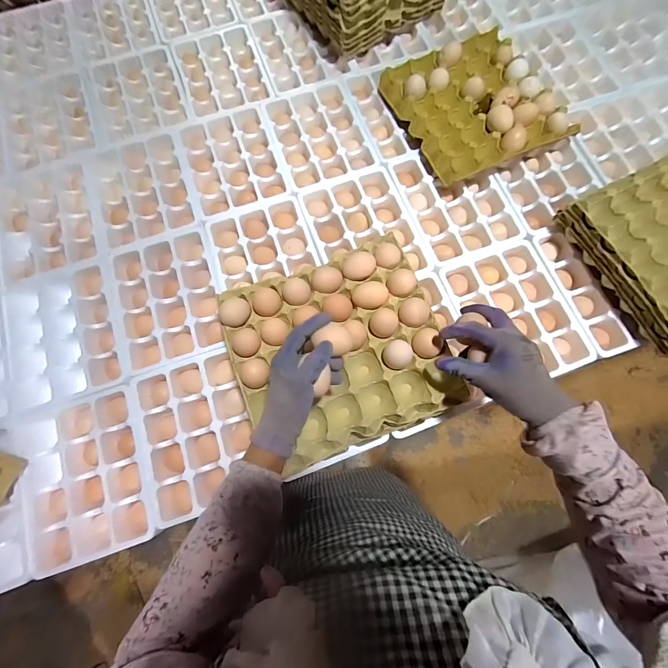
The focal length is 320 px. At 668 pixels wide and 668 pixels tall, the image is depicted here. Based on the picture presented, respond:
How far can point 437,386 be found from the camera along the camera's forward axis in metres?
0.475

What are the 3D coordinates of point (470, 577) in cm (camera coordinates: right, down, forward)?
(10.9, 19.5, 25.3)

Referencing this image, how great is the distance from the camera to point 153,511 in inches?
18.85

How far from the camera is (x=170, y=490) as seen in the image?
0.512 meters

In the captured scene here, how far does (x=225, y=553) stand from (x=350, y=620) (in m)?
0.131

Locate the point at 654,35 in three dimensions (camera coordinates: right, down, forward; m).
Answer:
(0.696, -0.648, 0.687)

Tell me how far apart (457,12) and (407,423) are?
2.975ft

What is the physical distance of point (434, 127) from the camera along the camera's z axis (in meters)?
0.593

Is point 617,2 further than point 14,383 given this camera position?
Yes

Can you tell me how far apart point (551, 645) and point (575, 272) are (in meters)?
0.572

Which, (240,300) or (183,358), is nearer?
(240,300)

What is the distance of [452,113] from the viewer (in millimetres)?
609

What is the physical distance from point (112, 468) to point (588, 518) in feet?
2.085

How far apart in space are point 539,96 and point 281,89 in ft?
1.697

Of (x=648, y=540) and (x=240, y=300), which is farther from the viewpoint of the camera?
(x=240, y=300)

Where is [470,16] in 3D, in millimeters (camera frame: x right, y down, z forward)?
(305, -710, 709)

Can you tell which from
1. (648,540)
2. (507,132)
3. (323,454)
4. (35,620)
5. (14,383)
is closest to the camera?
(648,540)

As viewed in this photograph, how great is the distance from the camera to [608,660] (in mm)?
204

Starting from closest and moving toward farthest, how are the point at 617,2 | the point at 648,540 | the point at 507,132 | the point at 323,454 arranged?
the point at 648,540, the point at 323,454, the point at 507,132, the point at 617,2

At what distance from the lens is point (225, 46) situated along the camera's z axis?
698 millimetres

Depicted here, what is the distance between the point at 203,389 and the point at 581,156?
0.830m

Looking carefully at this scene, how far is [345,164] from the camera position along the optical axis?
62.7cm

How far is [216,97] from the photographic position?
2.189 ft
